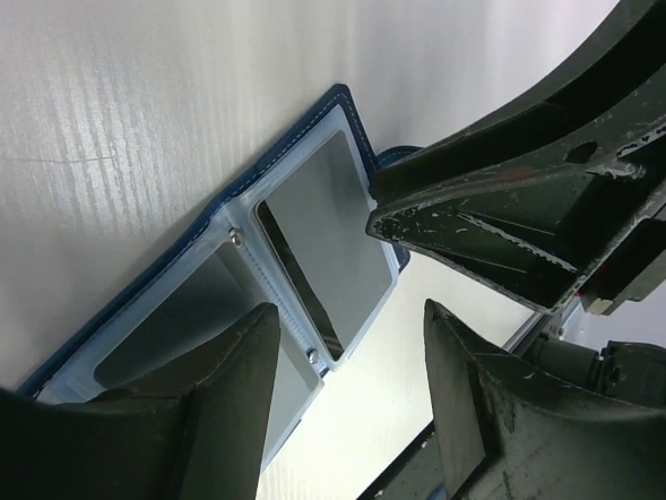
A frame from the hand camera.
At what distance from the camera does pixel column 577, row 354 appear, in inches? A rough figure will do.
Roughly 17 inches from the viewpoint.
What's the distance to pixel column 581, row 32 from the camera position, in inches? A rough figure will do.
Close to 16 inches.
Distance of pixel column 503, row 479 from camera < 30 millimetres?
nope
